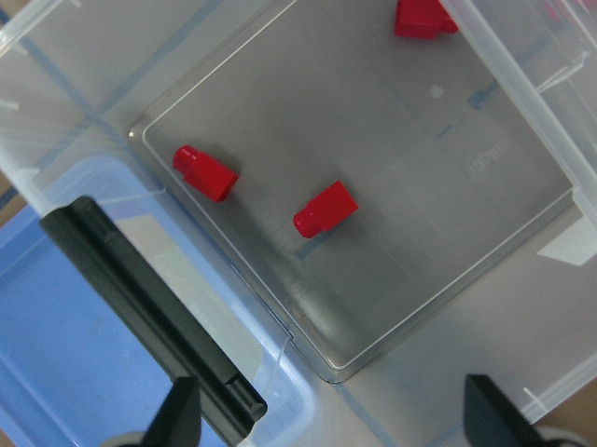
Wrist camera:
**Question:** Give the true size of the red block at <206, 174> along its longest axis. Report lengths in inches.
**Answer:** Estimated 2.4 inches.

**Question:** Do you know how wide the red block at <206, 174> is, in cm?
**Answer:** Roughly 3.1 centimetres.

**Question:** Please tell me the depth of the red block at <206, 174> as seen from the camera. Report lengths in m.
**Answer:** It's about 0.388 metres away.

